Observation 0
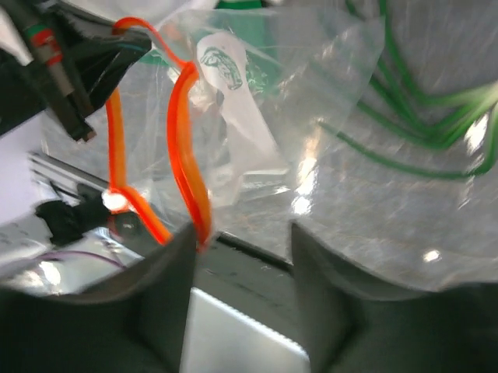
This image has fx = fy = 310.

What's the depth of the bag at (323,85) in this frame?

Around 12.8 in.

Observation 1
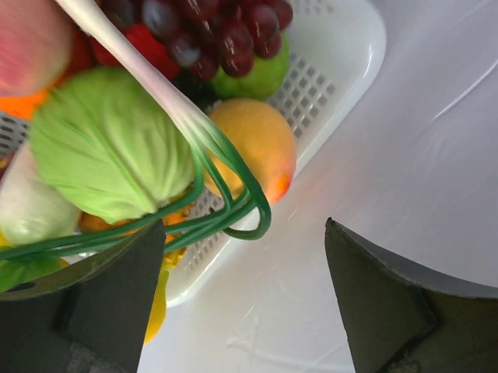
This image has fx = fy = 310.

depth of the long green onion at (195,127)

Maybe 6.4 in.

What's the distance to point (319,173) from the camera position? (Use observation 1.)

9.3 in or so.

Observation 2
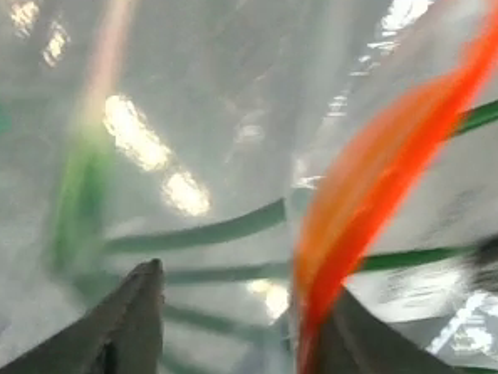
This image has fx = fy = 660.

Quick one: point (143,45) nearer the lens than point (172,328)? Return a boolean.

True

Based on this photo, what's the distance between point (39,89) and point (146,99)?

That's roughly 2.2 in.

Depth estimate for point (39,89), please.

It's roughly 12.6 in from the lens.

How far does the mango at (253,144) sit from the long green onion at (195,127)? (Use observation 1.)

They're about 1.9 in apart.

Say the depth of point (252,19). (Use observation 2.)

14.7 in, roughly.

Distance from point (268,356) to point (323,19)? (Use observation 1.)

That's roughly 9.6 in.

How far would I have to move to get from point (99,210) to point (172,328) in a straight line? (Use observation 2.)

3.6 in

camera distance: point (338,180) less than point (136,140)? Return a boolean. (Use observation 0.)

True

